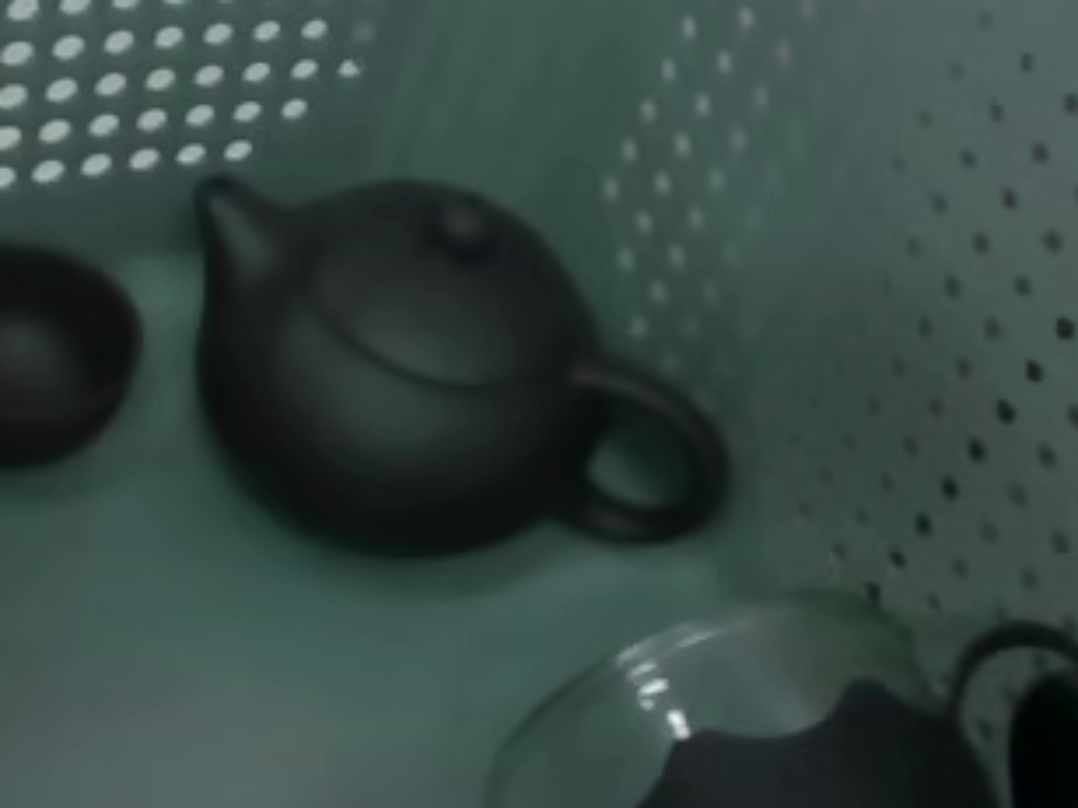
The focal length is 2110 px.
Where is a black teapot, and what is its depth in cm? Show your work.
Position in the image: (407, 379)
Edge pixels: (201, 365), (624, 365)
Size in pixels = 624 - 201 = 423 px
Physical size: about 8.3 cm
Depth = focal length * physical size / size in pixels = 2110 * 8.3 / 423 = 41.4 cm
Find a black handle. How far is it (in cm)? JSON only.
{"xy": [617, 519], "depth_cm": 42.2}
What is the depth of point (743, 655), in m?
0.330
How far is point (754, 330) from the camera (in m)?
0.415
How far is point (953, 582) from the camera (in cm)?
38.1
